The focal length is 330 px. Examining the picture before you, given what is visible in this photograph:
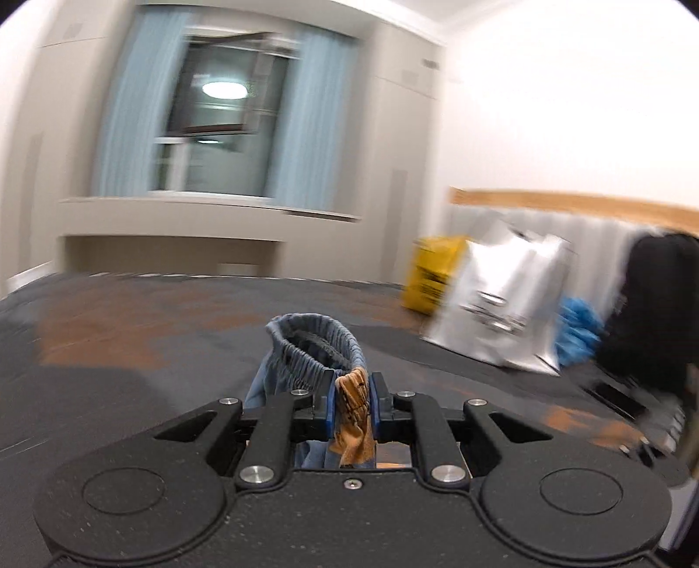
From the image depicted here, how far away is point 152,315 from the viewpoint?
0.696 m

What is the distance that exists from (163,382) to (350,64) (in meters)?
2.710

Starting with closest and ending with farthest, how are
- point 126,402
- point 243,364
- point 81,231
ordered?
point 126,402
point 243,364
point 81,231

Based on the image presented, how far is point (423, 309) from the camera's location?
1.048 m

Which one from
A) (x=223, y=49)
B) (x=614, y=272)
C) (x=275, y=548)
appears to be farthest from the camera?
(x=223, y=49)

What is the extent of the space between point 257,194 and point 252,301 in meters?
1.718

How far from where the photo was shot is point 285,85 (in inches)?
88.23

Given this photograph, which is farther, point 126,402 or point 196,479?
point 126,402

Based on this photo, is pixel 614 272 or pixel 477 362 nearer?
pixel 477 362

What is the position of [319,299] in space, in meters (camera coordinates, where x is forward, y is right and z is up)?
(1.106, -0.125, 0.013)

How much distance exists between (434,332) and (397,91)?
6.340ft

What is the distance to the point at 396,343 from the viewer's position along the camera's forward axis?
0.756 meters

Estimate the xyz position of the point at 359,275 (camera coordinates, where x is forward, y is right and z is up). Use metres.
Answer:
(2.136, 0.021, 0.181)

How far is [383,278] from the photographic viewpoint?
2.217m

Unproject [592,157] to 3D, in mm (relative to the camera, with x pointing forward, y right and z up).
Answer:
(1048, 1031, 637)

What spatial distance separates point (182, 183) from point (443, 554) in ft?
8.448

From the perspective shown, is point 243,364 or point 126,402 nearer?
point 126,402

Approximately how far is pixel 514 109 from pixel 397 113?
2.775 feet

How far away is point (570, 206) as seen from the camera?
1.123 m

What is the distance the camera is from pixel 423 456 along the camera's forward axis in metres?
0.068

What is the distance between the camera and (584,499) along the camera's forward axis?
0.043m

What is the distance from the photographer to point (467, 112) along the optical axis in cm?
178.6

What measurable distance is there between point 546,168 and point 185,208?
187.2 cm
